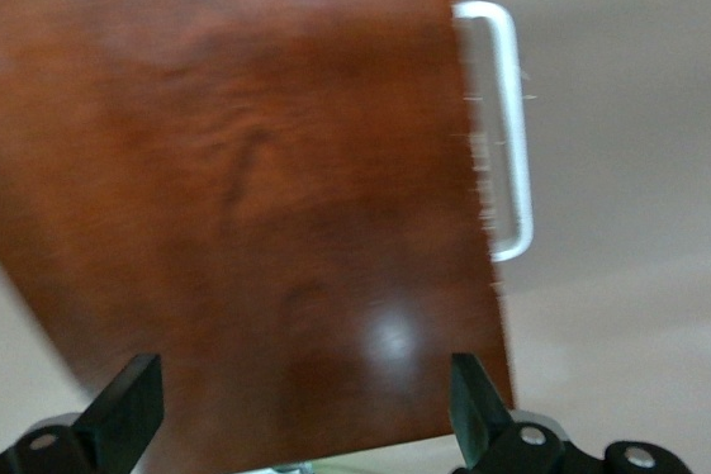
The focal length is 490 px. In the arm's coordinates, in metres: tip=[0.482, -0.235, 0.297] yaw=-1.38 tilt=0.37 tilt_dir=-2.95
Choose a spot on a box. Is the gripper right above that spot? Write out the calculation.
Box: pixel (232, 162)
Where the gripper would land: (315, 219)
Error right in the image ≈ -0.039 m
Error up in the image ≈ 0.032 m
Image right, in the arm's axes = (cos(yaw), sin(yaw)) = (cos(-1.38), sin(-1.38)) = (0.190, -0.982)
Image up, in the arm's axes = (-sin(yaw), cos(yaw)) = (0.982, 0.190)
Move = error right × image right + error up × image up = -0.039 × (0.190, -0.982) + 0.032 × (0.982, 0.190) = (0.024, 0.044) m
Goal = tip + move = (0.482, -0.235) + (0.024, 0.044) = (0.506, -0.191) m
Distance to move = √(0.024² + 0.044²) = 0.050 m
Lined up (within 0.02 m)? 0.050 ≥ 0.02, so no
